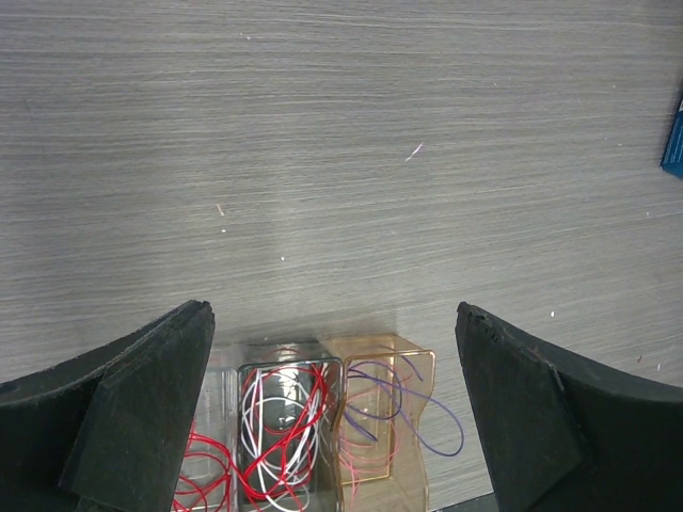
Farther one, pixel (289, 117) or pixel (649, 450)? -> pixel (289, 117)
How far into the scene is pixel (320, 444), counting from the camera? No need to be exact. -> 377 millimetres
Please report the distance between the lens and pixel (634, 124). No need to be exact. -> 471 millimetres
Distance of pixel (210, 42) from the lens? No need to be exact. -> 337 millimetres
Which of the two, pixel (630, 466) or pixel (455, 256), is further from the camera? -> pixel (455, 256)
Calculate the distance from pixel (210, 42) to pixel (455, 256). No need to be exact. -> 292 millimetres
